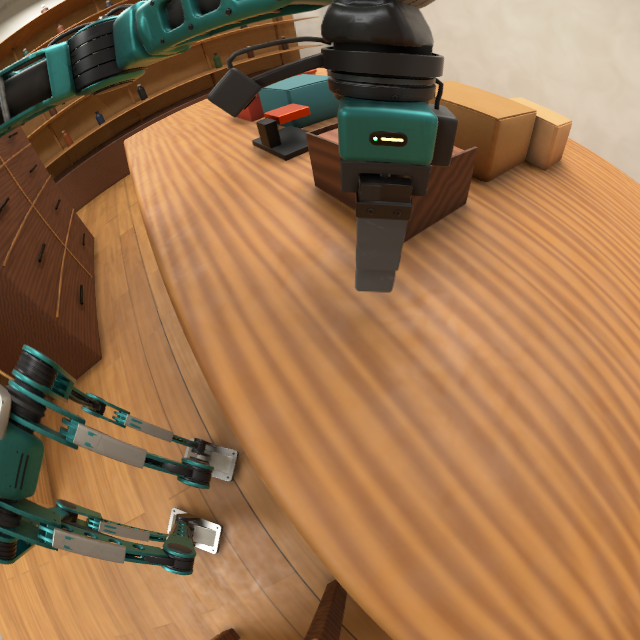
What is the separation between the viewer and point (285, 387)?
0.723 ft

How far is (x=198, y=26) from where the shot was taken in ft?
0.372

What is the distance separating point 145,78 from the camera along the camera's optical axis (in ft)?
7.459

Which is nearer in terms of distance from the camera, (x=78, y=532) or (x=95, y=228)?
(x=78, y=532)

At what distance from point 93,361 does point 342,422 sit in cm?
156.3

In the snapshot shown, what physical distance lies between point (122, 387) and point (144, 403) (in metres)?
0.180

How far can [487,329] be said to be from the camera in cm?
22.2

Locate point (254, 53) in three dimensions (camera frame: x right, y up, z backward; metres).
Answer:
(-0.909, 3.699, -2.798)

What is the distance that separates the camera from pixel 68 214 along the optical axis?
1.533 metres

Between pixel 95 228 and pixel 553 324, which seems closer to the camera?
pixel 553 324

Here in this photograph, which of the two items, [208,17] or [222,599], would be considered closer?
[208,17]

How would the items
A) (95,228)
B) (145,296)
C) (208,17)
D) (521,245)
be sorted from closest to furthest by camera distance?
(208,17) < (521,245) < (145,296) < (95,228)

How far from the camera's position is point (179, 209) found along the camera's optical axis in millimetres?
395

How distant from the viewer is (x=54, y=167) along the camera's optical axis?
7.349 ft

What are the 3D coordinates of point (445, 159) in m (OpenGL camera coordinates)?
(0.079, 0.101, -0.154)

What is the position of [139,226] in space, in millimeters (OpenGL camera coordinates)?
(-1385, 717, -1873)

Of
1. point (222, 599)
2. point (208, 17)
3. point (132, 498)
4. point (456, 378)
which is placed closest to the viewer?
point (208, 17)

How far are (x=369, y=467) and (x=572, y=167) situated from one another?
638mm

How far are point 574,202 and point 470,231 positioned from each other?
24.1 centimetres

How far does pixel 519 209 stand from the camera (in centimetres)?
30.2

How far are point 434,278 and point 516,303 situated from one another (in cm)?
8.4

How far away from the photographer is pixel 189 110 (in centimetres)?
86.9

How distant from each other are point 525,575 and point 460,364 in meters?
0.178
